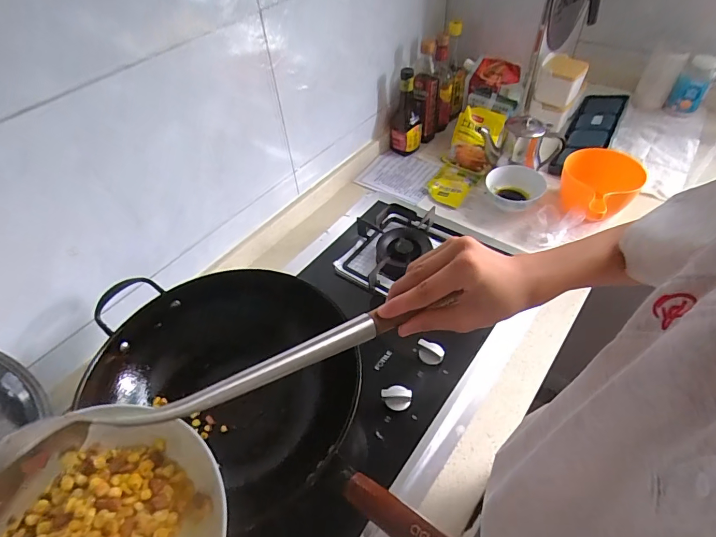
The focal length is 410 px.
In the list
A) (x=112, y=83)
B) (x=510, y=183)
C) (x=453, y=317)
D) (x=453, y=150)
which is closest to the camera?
(x=453, y=317)

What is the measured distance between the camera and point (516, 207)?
0.869 meters

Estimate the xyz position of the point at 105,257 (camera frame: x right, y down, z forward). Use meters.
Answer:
(-0.377, -0.016, 0.623)

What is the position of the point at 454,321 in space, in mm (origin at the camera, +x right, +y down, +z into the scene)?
(81, 45, 347)

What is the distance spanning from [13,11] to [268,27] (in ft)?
1.313

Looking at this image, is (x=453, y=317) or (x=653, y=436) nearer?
(x=653, y=436)

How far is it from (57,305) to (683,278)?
0.726 meters

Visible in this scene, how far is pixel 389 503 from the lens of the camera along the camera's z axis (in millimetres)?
385

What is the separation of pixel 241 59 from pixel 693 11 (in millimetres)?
1268

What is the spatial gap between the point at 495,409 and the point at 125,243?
624 millimetres

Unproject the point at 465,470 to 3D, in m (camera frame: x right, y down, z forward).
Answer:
(0.151, 0.284, 0.571)

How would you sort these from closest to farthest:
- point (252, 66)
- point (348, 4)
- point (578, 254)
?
point (578, 254) → point (252, 66) → point (348, 4)

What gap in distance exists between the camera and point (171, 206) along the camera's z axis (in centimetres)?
67.7

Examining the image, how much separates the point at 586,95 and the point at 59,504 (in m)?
1.403

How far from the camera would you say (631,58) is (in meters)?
1.195

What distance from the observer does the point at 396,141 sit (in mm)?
1047

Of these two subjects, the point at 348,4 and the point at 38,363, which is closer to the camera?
the point at 38,363

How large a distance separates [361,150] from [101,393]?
73.3 cm

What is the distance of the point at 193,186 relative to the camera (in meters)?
0.698

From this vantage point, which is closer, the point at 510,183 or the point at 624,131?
the point at 510,183

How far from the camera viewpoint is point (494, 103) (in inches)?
39.13

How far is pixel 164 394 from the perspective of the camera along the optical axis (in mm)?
577

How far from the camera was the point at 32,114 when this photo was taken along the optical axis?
0.472 metres
